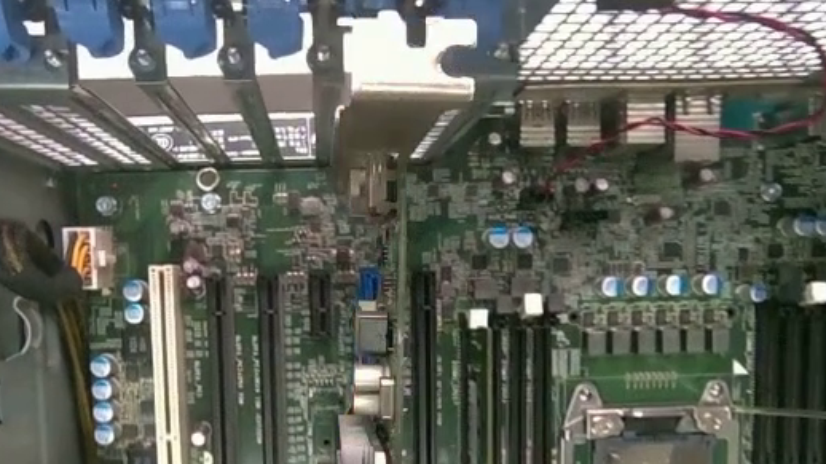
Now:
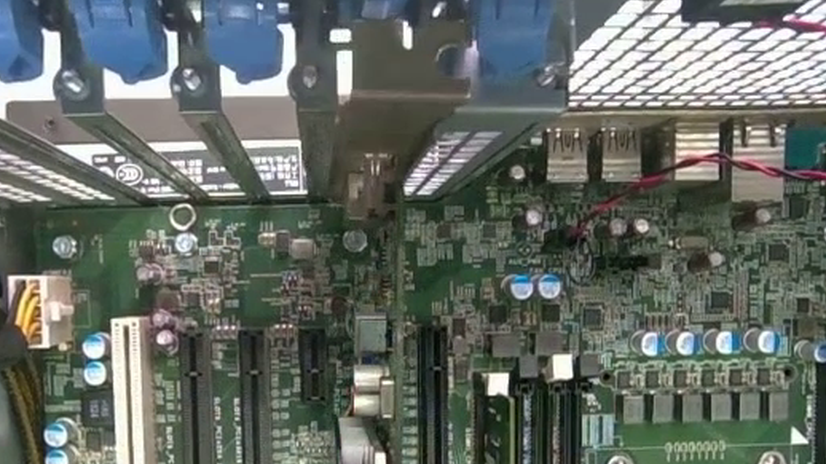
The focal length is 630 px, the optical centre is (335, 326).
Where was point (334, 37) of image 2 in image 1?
[341, 22]
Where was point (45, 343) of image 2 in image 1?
[94, 285]
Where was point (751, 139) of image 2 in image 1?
[691, 108]
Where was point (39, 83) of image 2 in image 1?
[118, 59]
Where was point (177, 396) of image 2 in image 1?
[204, 334]
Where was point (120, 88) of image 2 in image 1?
[180, 63]
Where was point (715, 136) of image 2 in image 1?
[661, 105]
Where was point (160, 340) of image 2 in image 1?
[190, 284]
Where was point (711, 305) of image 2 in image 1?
[664, 254]
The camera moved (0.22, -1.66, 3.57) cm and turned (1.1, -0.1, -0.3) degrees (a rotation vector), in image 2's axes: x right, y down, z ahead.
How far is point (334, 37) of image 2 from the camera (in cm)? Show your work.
In image 1: (341, 22)
Lens distortion: small
Corrected for the turn = (341, 22) rotated by (-1.1, 0.1, 0.3) degrees = (344, 37)
Disparity in x = 344 - 334 = 10 px
Pixels from centre = 344 - 335 = 9 px
Depth = (focal length · move right - pixels from centre · move ahead) / disparity = (630 · 0.22 - 9 · 3.57) / 10 = (138.6 - 32.13) / 10 = 106.47 / 10 = 10.6 cm
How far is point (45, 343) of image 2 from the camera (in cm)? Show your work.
In image 1: (94, 285)
Lens distortion: small
Corrected for the turn = (94, 285) rotated by (-1.1, 0.1, 0.3) degrees = (96, 296)
Disparity in x = 96 - 45 = 51 px
Pixels from centre = 96 - 335 = -239 px
Depth = (focal length · move right - pixels from centre · move ahead) / disparity = (630 · 0.22 - (-239) · 3.57) / 51 = (138.6 - (-853.23)) / 51 = 991.83 / 51 = 19.4 cm
